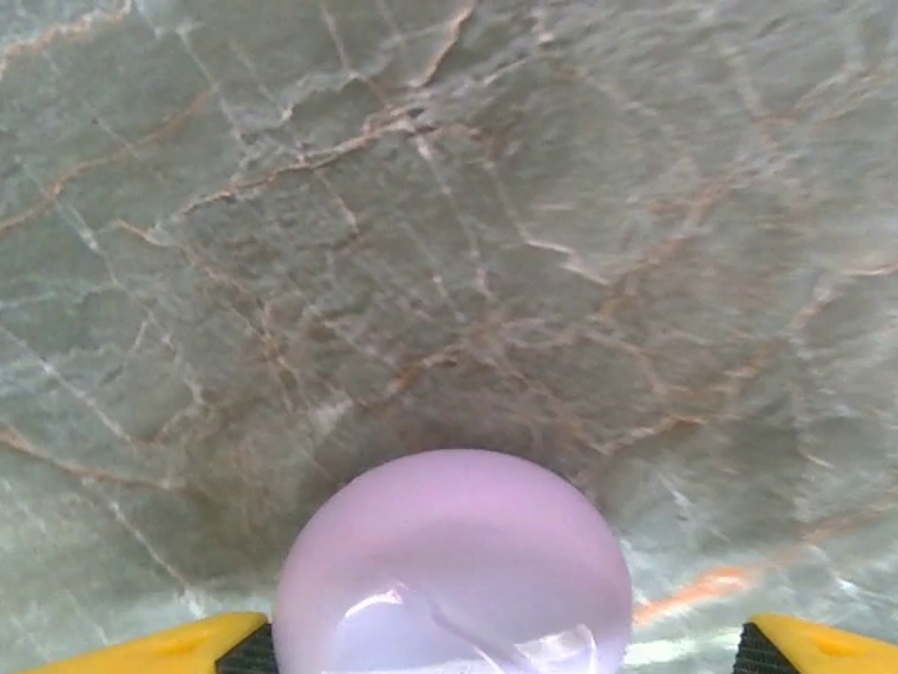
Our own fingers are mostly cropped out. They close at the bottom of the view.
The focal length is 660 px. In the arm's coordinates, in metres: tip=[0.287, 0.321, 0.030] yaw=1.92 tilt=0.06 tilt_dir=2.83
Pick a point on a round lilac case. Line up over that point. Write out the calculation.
Round lilac case: at (454, 602)
Going straight down, the gripper lands at: (506, 643)
Gap right in the picture ≈ -0.006 m
Gap up in the picture ≈ 0.017 m
Picture right, in the arm's axes = (cos(yaw), sin(yaw)) = (cos(1.92), sin(1.92)) = (-0.342, 0.940)
Picture up, in the arm's axes = (-sin(yaw), cos(yaw)) = (-0.940, -0.342)
Move = gap right × picture right + gap up × picture up = -0.006 × (-0.342, 0.940) + 0.017 × (-0.940, -0.342) = (-0.014, -0.011) m
Goal = tip + move = (0.287, 0.321) + (-0.014, -0.011) = (0.273, 0.310) m
Distance to move = √((-0.014)² + (-0.011)²) = 0.018 m
Lined up before moving (within 0.02 m)? 0.018 < 0.02, so yes
